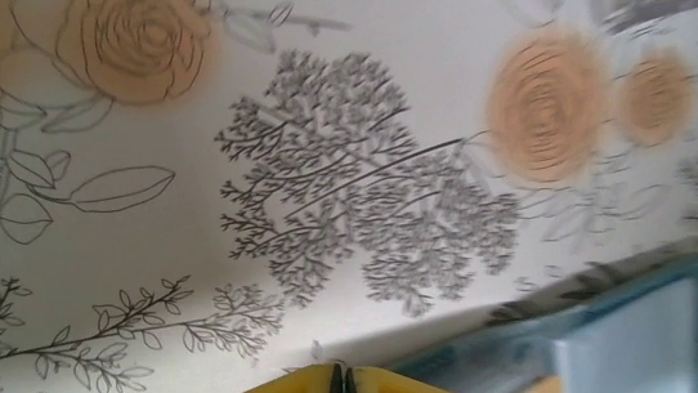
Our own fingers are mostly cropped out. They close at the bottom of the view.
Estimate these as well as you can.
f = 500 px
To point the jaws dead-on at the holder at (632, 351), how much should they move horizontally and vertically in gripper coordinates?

9.0 cm to the right; 3.7 cm down.

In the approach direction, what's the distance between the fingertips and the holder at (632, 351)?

About 5.0 cm.

